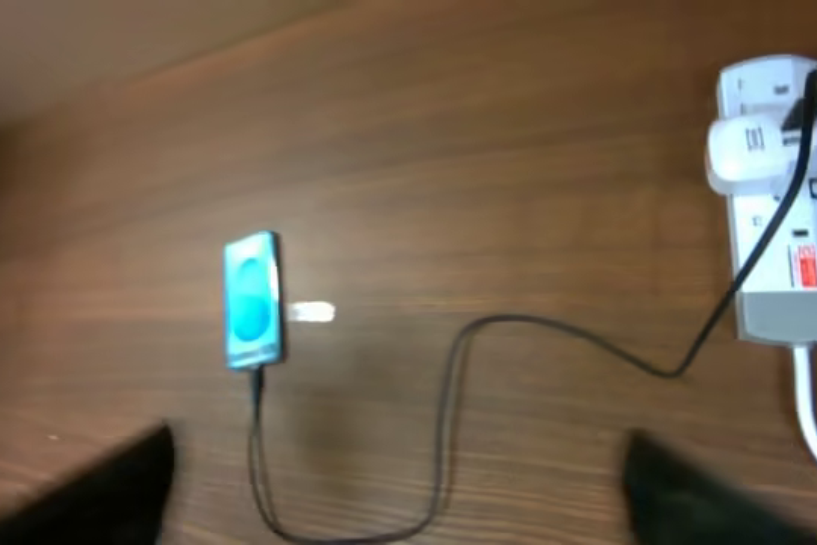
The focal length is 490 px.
Along the tool's pointing axis, how far past the tip is the red sticker at (805, 271) in m? Round it. Answer: 0.22 metres
Figure out the three-component gripper-frame offset to the white adapter at (749, 149). In m, please. Round it. Answer: 0.23 metres to the right, 0.01 metres up, 0.25 metres forward
Need the left-right offset of the socket at (766, 262) wrt the fingertips. In m, please. Round it. Answer: 0.25 metres to the right
Figure out whether the red sticker at (805, 271) lies left or right of the hand. Answer: right
how far forward along the approach axis is the socket at (766, 262) relative to the finger tips
In m, please. Round it. Answer: 0.23 metres
